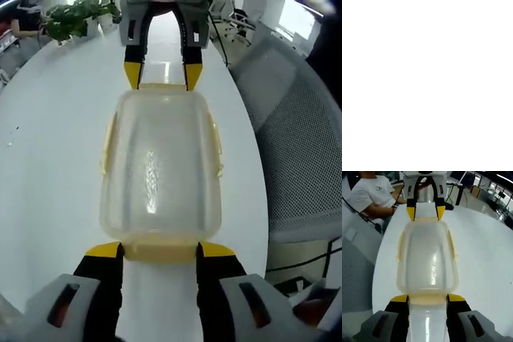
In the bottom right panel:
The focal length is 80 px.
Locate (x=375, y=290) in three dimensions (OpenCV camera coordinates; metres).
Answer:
(-0.162, 0.104, 0.178)

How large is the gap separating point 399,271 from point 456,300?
0.162 m

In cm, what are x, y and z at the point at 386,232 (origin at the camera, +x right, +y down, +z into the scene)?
(-17.1, -10.3, 26.9)

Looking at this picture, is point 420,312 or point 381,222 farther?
point 381,222

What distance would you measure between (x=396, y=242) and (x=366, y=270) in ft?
0.478

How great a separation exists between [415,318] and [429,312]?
44mm

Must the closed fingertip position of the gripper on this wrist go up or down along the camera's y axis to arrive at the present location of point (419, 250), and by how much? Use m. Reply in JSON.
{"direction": "up", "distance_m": 0.074}

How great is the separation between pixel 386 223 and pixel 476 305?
27.78 inches

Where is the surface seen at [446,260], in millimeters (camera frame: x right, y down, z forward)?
(50, 11, 192)

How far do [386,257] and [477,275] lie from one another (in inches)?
12.19

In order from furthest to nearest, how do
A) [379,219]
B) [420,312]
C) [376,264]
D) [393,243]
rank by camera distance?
[379,219]
[393,243]
[376,264]
[420,312]

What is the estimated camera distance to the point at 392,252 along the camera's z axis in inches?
9.08

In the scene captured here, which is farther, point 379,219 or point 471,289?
point 379,219

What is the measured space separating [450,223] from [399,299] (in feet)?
1.042

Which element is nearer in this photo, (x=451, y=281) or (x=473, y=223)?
(x=451, y=281)

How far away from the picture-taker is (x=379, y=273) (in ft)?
0.658

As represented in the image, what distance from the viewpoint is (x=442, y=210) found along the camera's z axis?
167 mm

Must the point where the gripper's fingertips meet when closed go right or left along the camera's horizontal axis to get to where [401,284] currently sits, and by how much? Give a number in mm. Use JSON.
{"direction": "left", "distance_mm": 77}

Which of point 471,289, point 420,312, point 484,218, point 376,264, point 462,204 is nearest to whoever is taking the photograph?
point 420,312

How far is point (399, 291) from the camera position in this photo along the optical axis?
0.593ft

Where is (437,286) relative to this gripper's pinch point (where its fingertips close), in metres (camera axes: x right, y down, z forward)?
(0.013, 0.009, 0.036)

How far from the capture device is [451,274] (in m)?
0.184

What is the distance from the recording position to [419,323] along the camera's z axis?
0.145 meters

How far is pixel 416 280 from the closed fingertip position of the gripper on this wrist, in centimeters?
5.6

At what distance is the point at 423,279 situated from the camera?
0.550 feet

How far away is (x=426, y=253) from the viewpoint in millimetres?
194

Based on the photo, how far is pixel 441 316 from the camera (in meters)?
0.155
